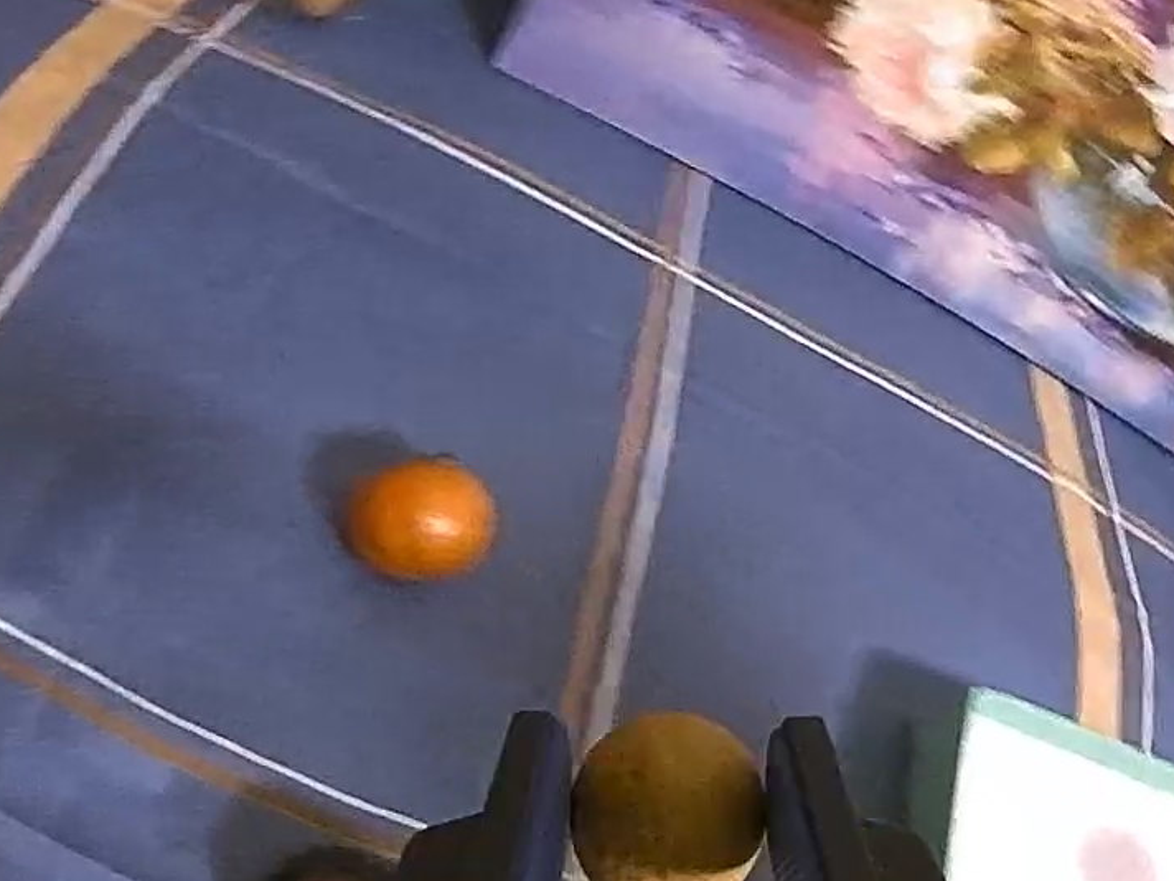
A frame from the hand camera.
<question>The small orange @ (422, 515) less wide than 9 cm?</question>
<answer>yes</answer>
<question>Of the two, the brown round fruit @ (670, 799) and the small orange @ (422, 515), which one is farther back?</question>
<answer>Farther: the small orange</answer>
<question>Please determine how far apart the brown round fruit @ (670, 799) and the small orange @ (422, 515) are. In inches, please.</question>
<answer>Around 5.7 in.</answer>
